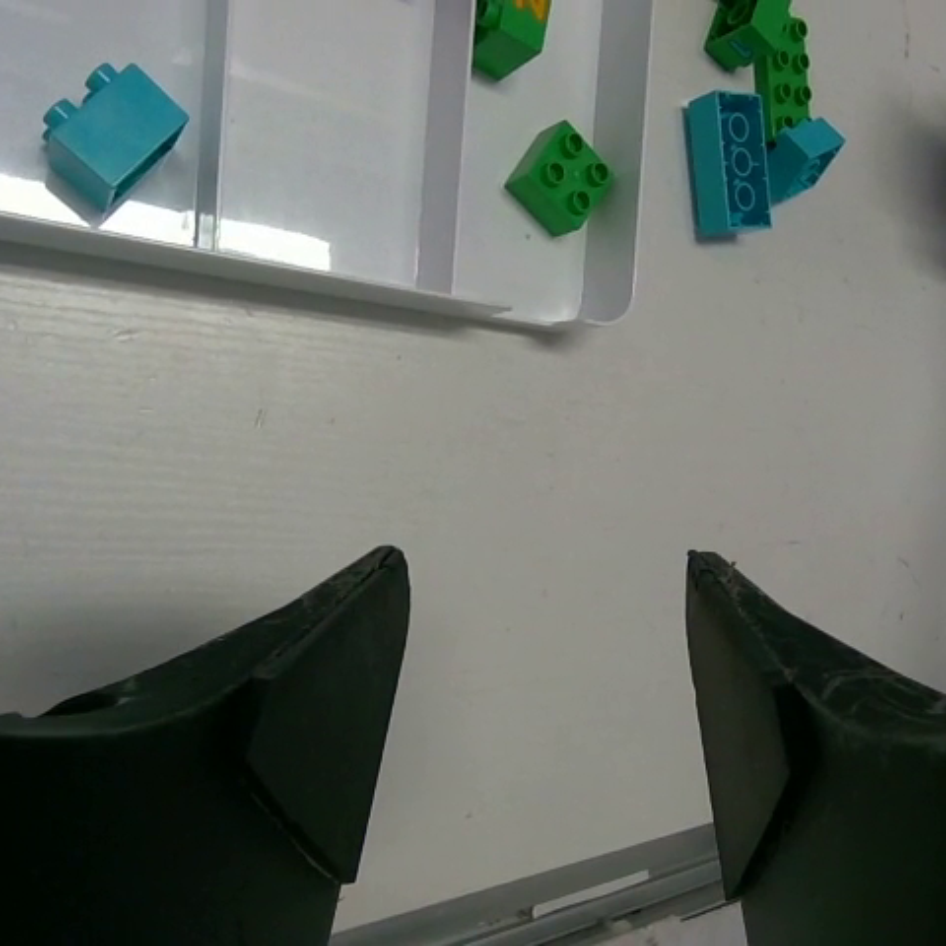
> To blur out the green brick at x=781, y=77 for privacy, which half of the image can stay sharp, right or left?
left
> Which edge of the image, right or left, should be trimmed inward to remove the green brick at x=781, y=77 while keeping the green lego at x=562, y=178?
right
